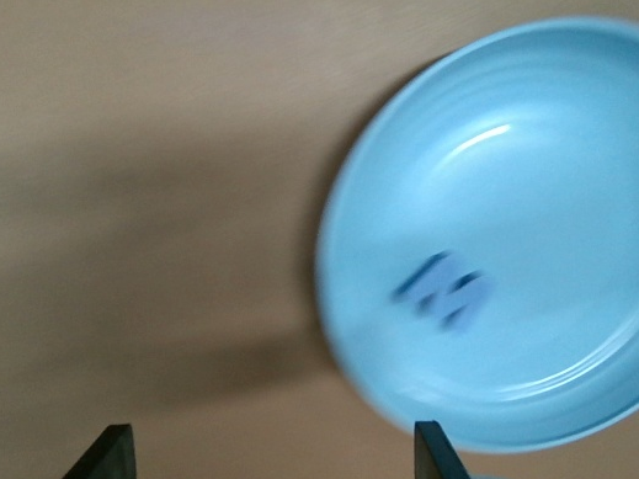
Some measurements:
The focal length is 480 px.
Measured in 3D, the distance from point (x=570, y=205) to point (x=489, y=307) is 2.4 in.
Point (x=570, y=205) is at a depth of 9.0 in.
By my estimate, point (x=144, y=243) is 8.5 in from the camera.
The direct distance between point (x=28, y=155) and point (x=585, y=112) works out to 9.7 in.
